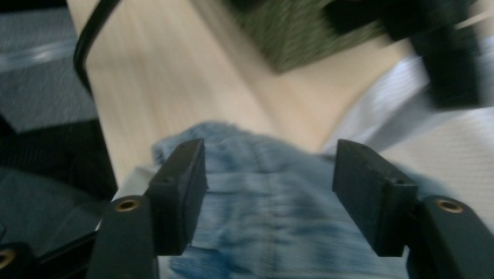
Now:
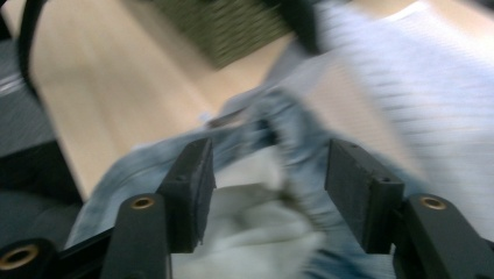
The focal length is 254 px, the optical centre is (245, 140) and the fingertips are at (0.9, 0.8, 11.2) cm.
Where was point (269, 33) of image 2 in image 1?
[340, 42]
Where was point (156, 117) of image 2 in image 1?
[204, 113]
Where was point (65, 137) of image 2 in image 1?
[106, 122]
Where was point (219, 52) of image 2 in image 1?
[284, 57]
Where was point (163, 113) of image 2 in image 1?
[212, 110]
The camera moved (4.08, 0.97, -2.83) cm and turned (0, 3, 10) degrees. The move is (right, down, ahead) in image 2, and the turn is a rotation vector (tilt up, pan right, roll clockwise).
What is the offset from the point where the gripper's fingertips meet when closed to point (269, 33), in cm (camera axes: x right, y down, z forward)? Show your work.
Same point in image 1: (340, 42)
Lens distortion: small
Without the rotation = (340, 42) rotated by (0, -3, -10) degrees = (307, 30)
Parallax in x = 307 - 269 = 38 px
Pixels from centre = 307 - 245 = 62 px
Depth = (focal length × move right - pixels from centre × move ahead) / parallax = (254 × 4.08 - 62 × (-2.83)) / 38 = (1036.32 - (-175.46)) / 38 = 1211.78 / 38 = 31.9 cm
Right of the camera ≈ 3.0 cm
Down from the camera ≈ -13.6 cm
From the fingertips = (right, down, depth) - fingertips = (3.0, -13.6, 31.9) - (0.9, 0.8, 11.2) = (2.1, -14.4, 20.7) cm
Between the fingers? no
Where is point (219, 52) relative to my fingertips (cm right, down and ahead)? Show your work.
Same point in image 1: (284, 57)
Lens distortion: small
Without the rotation = (284, 57) rotated by (0, -3, -10) degrees = (256, 53)
Parallax in x = 256 - 219 = 37 px
Pixels from centre = 256 - 245 = 11 px
Depth = (focal length × move right - pixels from centre × move ahead) / parallax = (254 × 4.08 - 11 × (-2.83)) / 37 = (1036.32 - (-31.13)) / 37 = 1067.45 / 37 = 28.9 cm
Right of the camera = (x - centre x) × depth / focal length = (219 - 245) × 28.9 / 254 = -3.0 cm
Down from the camera = (y - centre y) × depth / focal length = (52 - 140) × 28.9 / 254 = -10.0 cm
From the fingertips = (right, down, depth) - fingertips = (-3.0, -10.0, 28.9) - (0.9, 0.8, 11.2) = (-3.9, -10.8, 17.7) cm
Between the fingers? no
